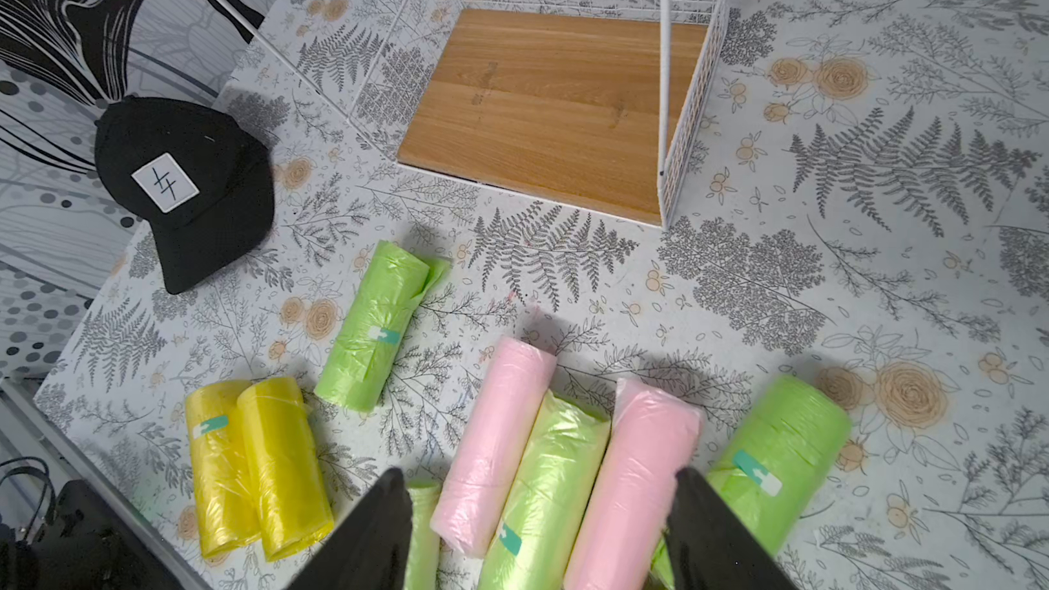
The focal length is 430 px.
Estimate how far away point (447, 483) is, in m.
0.32
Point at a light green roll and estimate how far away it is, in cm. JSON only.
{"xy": [767, 476], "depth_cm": 26.1}
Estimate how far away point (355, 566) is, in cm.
6.8
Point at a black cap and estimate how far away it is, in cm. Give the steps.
Position in the image: (185, 172)
Endpoints: (144, 97), (239, 257)
Span in the image = √((239 - 144)² + (257 - 97)²) = 186 px
Physical span ≈ 20.1 cm
Distance = focal length × physical span / span in the image = 430 × 20.1 / 186 = 46.5 cm
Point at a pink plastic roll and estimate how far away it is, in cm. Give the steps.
Position in the image: (521, 368)
Endpoints: (461, 436), (520, 458)
Span in the image = √((520 - 461)² + (458 - 436)²) = 63 px
Physical span ≈ 4.6 cm
Distance = focal length × physical span / span in the image = 430 × 4.6 / 63 = 31.4 cm
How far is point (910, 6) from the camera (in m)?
0.37
